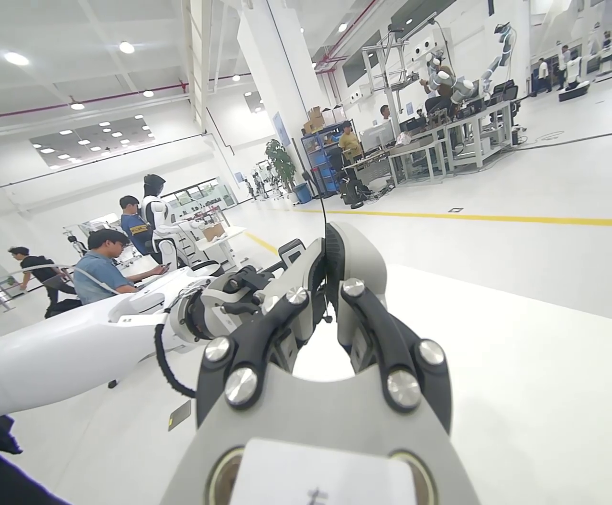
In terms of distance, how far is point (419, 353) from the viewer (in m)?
0.069

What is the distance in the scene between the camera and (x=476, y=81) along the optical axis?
3.204 metres

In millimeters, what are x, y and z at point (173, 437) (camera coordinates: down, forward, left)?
(1115, 1181, 834)

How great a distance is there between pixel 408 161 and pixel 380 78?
5.118ft

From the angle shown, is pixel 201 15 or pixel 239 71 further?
pixel 239 71

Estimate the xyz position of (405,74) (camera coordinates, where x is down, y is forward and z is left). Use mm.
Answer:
(-2866, 3785, -1446)

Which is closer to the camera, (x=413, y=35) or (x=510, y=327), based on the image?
(x=510, y=327)

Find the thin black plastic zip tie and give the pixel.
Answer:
[322,205]

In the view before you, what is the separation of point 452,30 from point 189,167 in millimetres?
6890

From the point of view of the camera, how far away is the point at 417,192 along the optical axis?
3377mm

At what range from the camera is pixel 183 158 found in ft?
18.925

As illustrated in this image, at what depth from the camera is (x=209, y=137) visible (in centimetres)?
590.1

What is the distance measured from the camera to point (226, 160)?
6.068m

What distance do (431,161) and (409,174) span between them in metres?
0.551

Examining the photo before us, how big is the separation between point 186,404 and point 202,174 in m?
5.990

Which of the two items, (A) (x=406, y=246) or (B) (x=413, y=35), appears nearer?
(A) (x=406, y=246)

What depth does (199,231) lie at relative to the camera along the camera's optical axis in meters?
2.892

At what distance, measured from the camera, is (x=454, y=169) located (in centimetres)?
361.0
